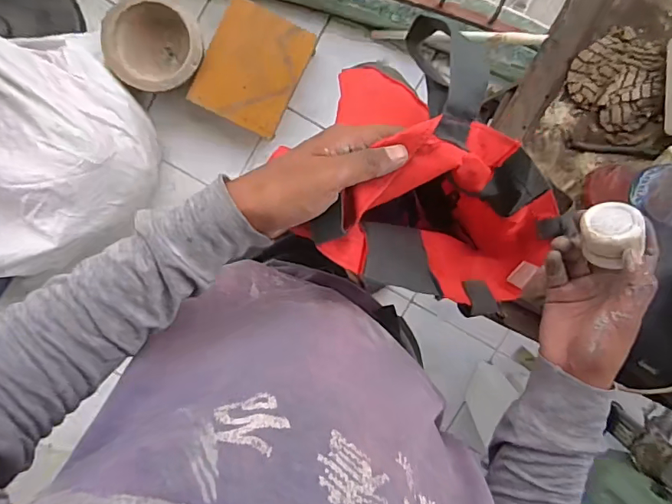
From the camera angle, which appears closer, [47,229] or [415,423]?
[415,423]

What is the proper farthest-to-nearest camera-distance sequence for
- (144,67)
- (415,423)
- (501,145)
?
(144,67) > (501,145) > (415,423)

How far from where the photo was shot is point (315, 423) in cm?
25.4

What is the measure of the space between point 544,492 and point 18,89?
1238mm

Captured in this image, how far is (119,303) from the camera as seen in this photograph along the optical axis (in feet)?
1.071

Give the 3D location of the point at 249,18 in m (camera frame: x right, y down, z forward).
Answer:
(-0.203, -0.571, 1.178)

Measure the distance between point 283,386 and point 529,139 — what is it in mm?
517

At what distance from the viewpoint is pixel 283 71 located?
4.001 ft

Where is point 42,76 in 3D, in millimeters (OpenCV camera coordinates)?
(-647, -397, 1145)

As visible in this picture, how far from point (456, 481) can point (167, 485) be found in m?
0.239

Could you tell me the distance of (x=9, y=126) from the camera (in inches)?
44.00

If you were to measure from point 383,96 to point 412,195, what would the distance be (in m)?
0.175

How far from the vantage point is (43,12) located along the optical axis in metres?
1.290

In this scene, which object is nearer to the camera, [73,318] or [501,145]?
[73,318]

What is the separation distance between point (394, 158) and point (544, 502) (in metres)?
0.311

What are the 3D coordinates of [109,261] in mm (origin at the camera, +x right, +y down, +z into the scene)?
(-140, 4, 326)

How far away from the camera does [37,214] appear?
3.728ft

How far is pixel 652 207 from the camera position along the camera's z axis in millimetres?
490

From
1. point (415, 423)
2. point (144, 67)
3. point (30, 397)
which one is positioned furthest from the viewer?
point (144, 67)

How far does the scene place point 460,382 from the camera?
1.414 meters

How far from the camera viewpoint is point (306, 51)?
1.210 metres

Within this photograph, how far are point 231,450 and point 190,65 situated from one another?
3.837 ft

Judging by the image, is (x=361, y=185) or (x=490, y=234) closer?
(x=361, y=185)
